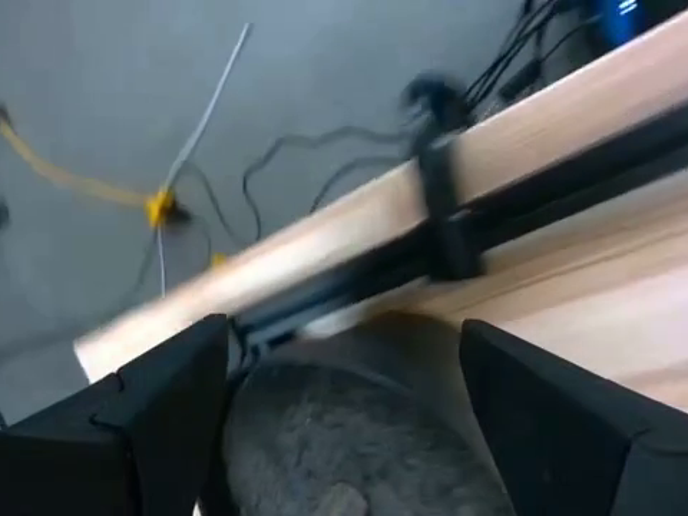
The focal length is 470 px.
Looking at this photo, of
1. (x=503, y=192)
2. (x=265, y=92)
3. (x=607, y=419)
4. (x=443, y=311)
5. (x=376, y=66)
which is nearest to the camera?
(x=607, y=419)

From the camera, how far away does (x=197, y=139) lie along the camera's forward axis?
1.238 m

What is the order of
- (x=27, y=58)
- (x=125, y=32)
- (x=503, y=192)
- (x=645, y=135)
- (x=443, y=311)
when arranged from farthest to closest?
(x=27, y=58) → (x=125, y=32) → (x=443, y=311) → (x=503, y=192) → (x=645, y=135)

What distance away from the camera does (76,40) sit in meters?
1.328

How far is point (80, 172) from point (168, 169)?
37.3 cm

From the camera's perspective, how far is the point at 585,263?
0.637 feet

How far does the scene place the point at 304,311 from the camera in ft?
0.767

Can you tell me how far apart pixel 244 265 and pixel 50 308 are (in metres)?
1.739

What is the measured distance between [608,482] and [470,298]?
0.152 meters

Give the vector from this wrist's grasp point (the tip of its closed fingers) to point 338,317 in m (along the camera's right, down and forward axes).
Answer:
(-0.005, 0.011, 0.132)

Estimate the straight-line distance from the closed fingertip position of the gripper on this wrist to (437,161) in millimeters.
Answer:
113

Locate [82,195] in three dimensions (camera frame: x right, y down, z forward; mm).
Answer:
(-854, -203, 1452)

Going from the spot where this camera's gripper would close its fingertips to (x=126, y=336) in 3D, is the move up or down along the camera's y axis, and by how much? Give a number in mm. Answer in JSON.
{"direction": "down", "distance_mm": 34}

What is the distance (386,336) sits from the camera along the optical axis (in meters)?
0.230

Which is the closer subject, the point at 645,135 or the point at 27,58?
the point at 645,135

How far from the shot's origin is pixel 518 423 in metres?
0.086

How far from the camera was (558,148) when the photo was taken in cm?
17.7

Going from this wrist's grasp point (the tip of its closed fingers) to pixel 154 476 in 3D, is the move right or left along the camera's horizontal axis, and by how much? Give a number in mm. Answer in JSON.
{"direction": "left", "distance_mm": 30}

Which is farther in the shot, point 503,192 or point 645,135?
point 503,192

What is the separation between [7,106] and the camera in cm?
151.1

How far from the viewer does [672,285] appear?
0.607 ft

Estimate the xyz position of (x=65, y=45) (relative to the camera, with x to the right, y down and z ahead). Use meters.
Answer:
(-0.848, -0.648, 1.349)

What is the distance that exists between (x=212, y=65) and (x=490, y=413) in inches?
49.25

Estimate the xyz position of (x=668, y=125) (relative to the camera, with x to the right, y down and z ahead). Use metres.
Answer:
(0.108, -0.044, 0.163)

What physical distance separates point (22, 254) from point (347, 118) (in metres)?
1.376

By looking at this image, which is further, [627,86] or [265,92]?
[265,92]

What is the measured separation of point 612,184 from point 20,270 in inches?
78.67
